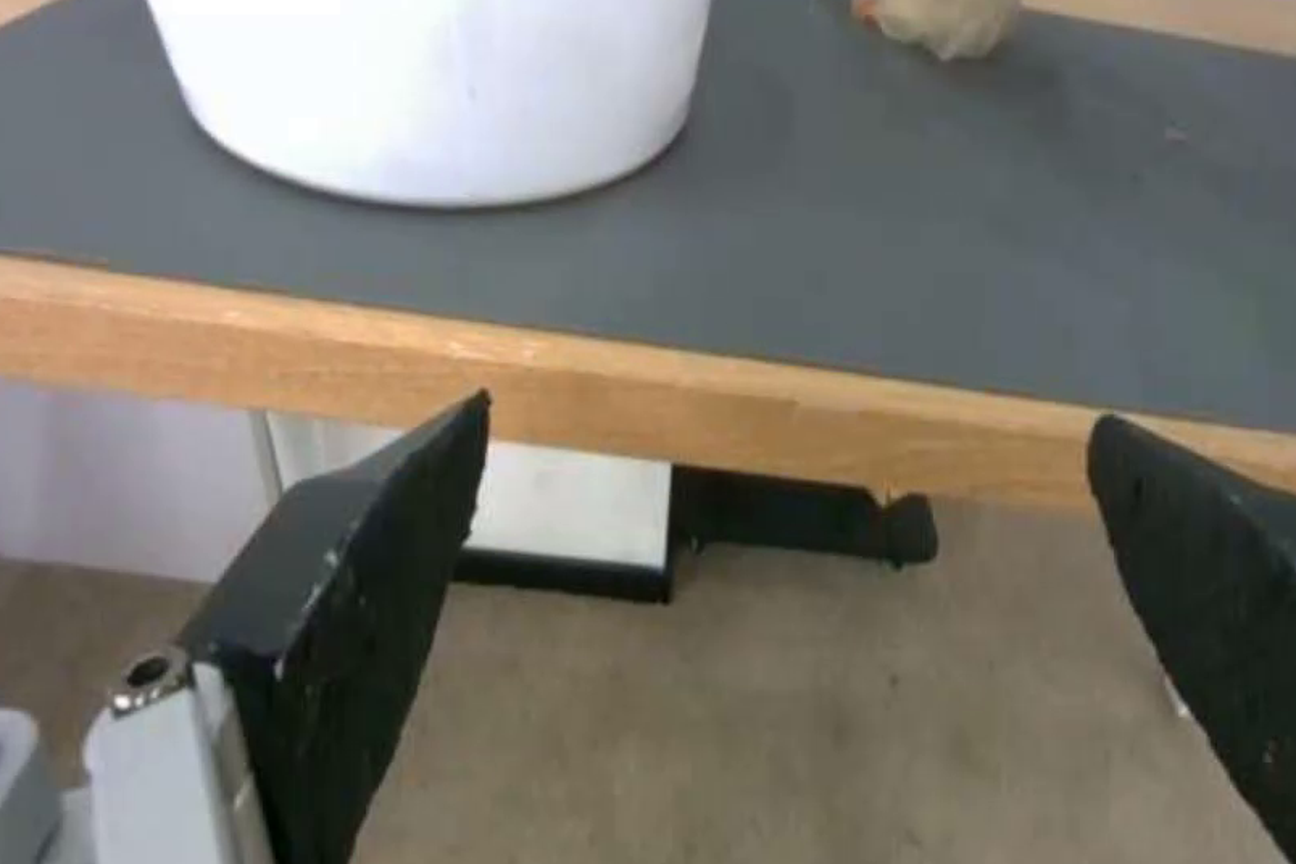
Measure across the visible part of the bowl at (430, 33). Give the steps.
Physical size ~ 18.0 cm
Edges: (158, 33), (705, 33)
Size in the image = 705 - 158 = 547 px
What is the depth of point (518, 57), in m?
0.238
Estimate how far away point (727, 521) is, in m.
1.342
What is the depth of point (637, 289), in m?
0.252
